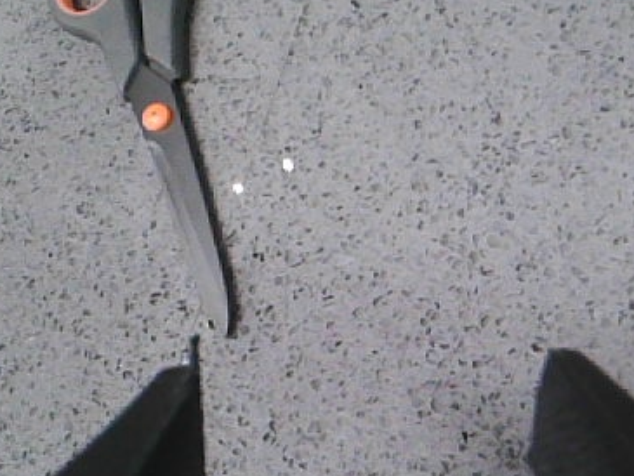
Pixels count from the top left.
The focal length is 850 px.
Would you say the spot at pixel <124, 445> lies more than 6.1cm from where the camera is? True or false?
True
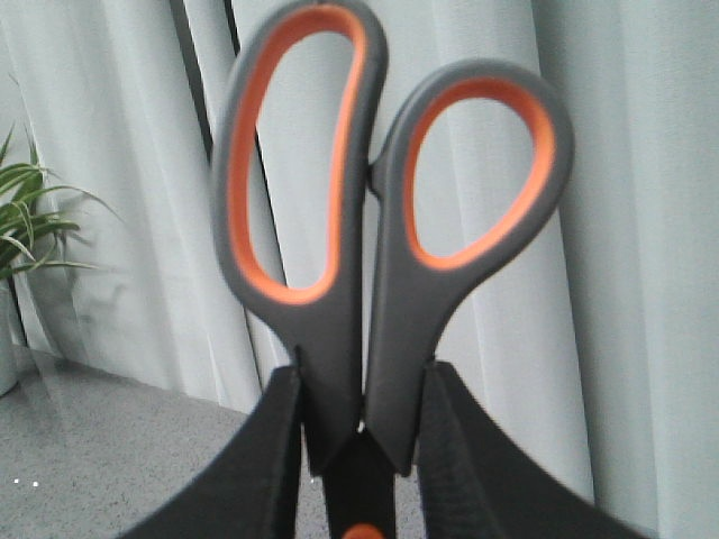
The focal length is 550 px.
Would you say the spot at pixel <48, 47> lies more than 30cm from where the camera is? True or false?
True
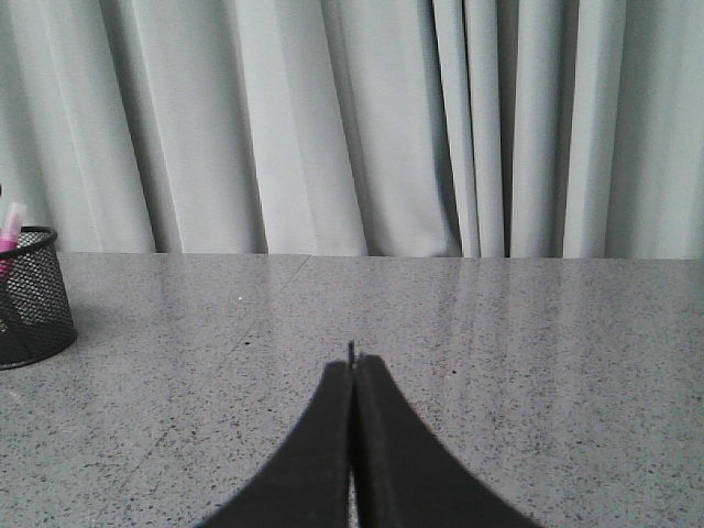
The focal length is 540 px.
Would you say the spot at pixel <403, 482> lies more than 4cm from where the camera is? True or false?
True
